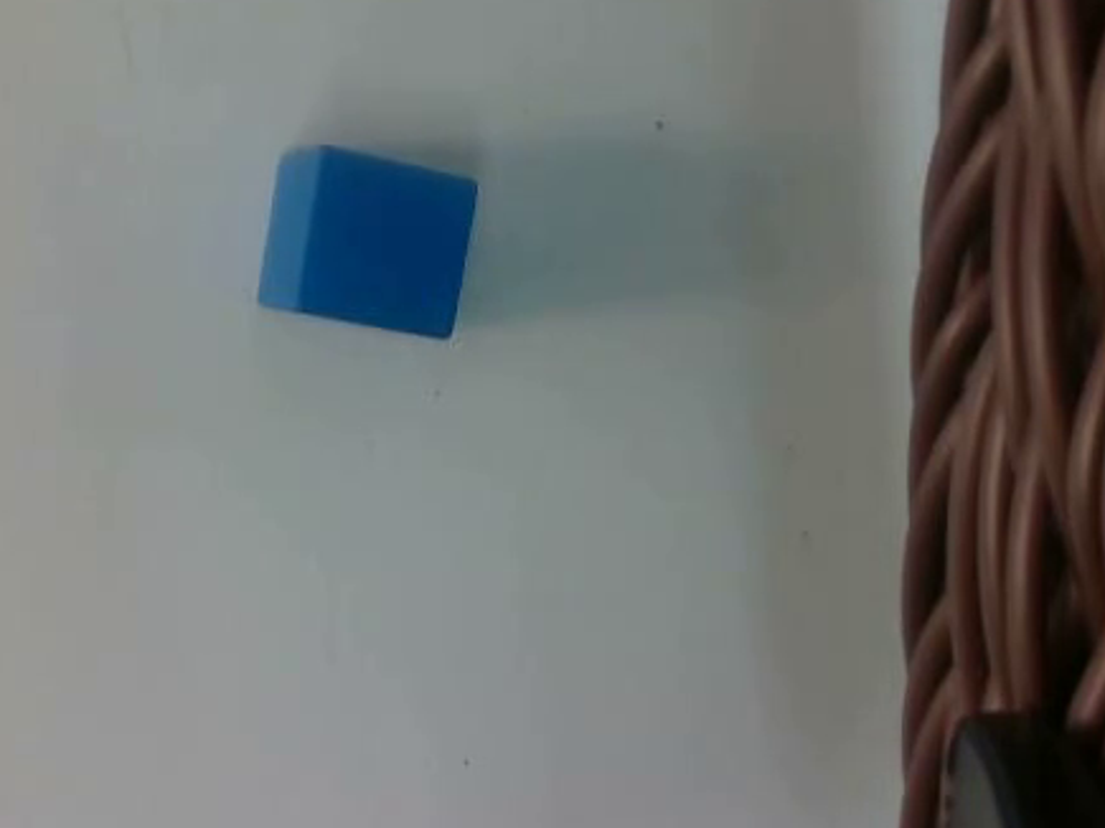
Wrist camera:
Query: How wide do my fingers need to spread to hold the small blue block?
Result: 3.7 centimeters
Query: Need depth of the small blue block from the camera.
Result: 26.7 centimeters
